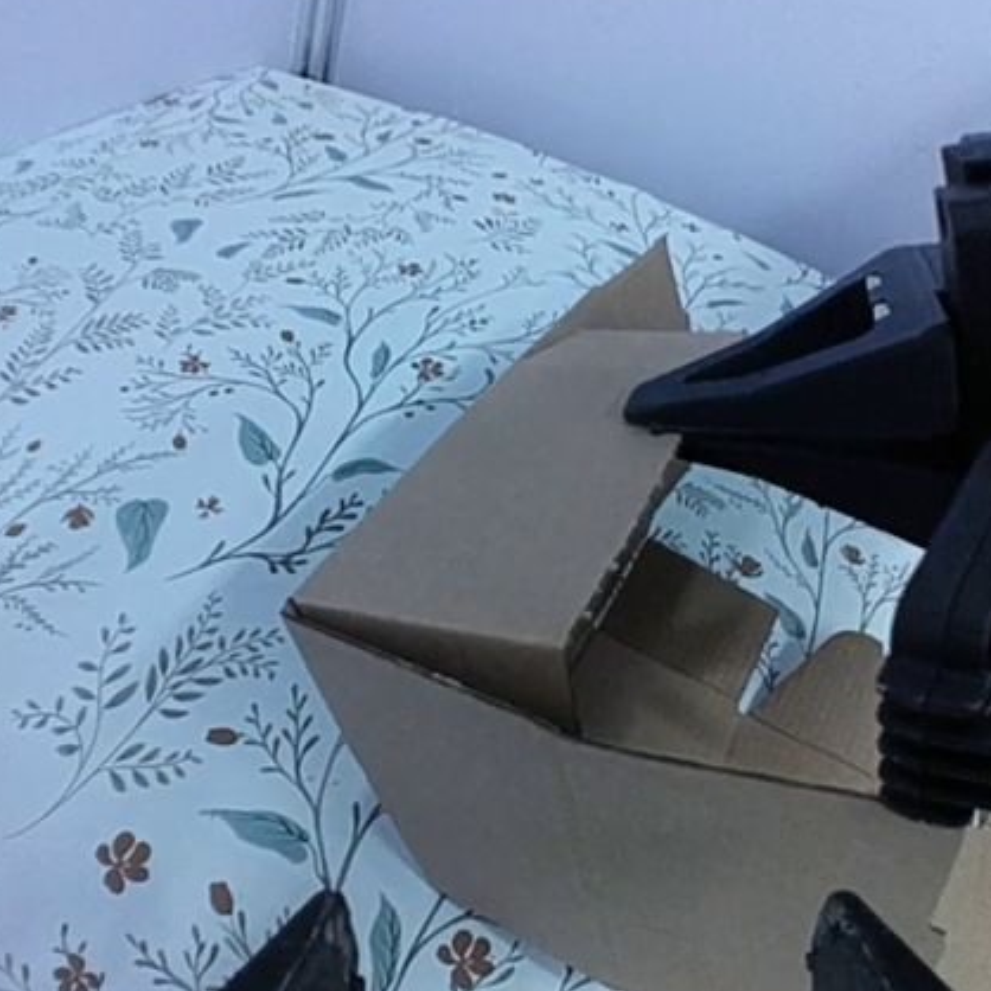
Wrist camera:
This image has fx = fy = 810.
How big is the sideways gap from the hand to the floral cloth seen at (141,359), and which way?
left by 195 mm
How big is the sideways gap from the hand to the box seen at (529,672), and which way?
left by 9 mm
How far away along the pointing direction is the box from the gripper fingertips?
46 mm
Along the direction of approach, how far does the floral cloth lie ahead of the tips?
253 mm
